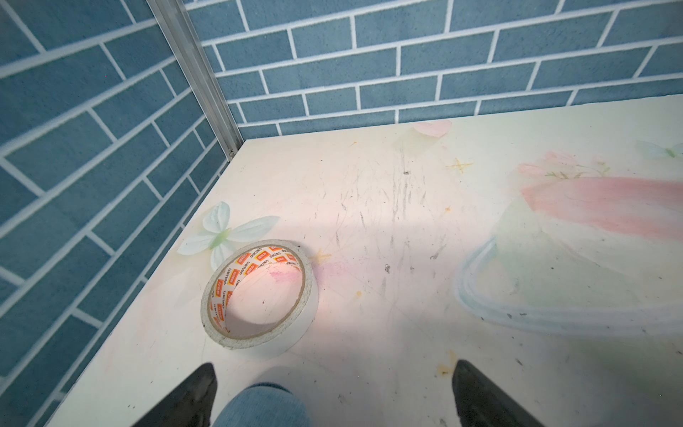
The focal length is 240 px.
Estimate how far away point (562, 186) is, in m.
0.240
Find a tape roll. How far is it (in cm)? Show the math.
Position in the image: (295, 329)
Edge pixels: (241, 352), (282, 240)
Size in the image = √((282 − 241)² + (352 − 240)²) = 119 px
Real size ≈ 9.1 cm
Depth = focal length × real size / size in the image = 240 × 9.1 / 119 = 18.4 cm
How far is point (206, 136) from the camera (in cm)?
42.7
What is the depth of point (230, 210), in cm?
31.0
